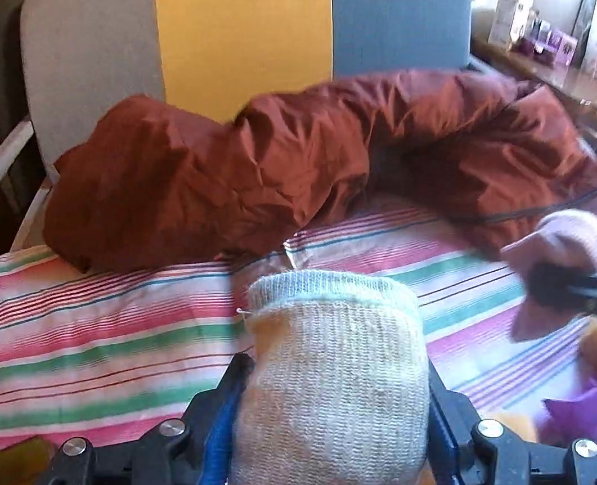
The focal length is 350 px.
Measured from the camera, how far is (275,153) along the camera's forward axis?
8.50 inches

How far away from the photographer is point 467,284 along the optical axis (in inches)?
10.18

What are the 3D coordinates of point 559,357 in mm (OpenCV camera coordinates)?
(207, 89, 208)

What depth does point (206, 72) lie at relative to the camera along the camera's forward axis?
66.9 centimetres

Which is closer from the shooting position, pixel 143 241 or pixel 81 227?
pixel 143 241

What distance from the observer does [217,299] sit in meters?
0.259

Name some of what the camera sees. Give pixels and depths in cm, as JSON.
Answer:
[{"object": "pink sock", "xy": [574, 236], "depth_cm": 12.0}, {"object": "striped bedsheet", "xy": [57, 326], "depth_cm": 23.5}, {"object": "rolled cream sock", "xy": [332, 394], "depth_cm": 7.5}]

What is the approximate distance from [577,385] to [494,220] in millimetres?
162

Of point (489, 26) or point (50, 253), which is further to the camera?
point (489, 26)

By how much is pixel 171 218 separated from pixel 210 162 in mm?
43

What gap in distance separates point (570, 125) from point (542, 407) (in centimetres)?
31.3

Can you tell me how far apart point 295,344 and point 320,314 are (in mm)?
10

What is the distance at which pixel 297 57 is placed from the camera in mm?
680

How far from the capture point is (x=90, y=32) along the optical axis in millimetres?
558

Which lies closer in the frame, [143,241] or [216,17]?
[143,241]

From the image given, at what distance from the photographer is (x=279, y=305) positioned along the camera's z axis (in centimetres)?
9.5

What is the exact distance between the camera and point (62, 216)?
0.264m

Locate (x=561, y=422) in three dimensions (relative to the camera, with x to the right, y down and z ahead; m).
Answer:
(0.175, 0.119, 0.158)
